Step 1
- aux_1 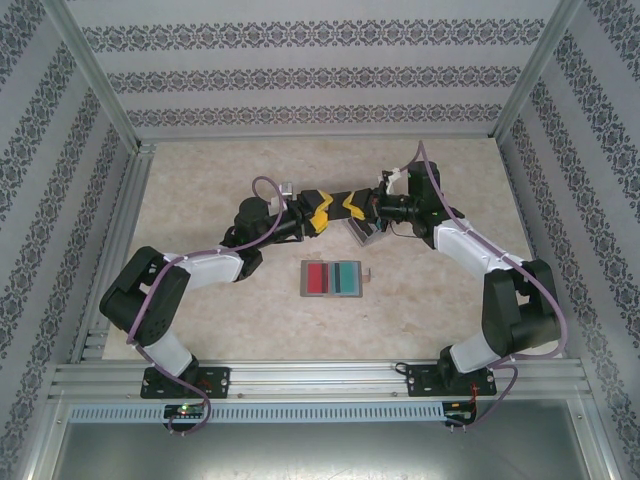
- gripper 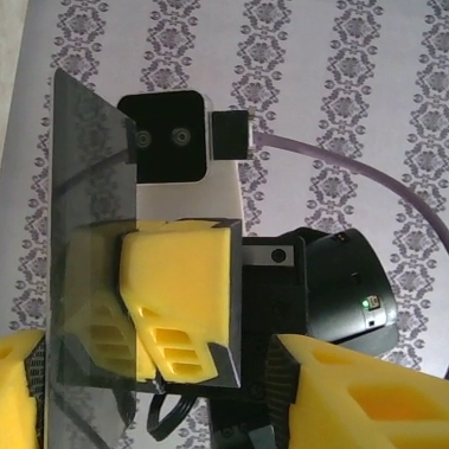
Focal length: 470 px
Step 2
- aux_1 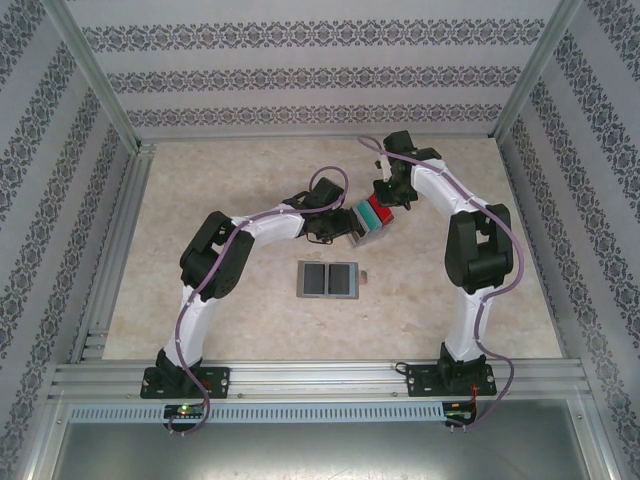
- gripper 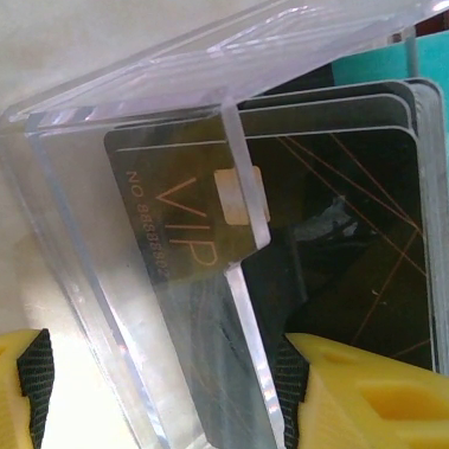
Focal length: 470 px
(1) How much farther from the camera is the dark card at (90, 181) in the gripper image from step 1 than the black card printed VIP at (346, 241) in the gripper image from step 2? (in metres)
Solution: 0.029
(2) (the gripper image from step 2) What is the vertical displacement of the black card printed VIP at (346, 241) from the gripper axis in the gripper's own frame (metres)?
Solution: 0.031 up
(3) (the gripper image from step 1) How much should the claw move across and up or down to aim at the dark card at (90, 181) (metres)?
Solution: 0.016 to the left and 0.027 up
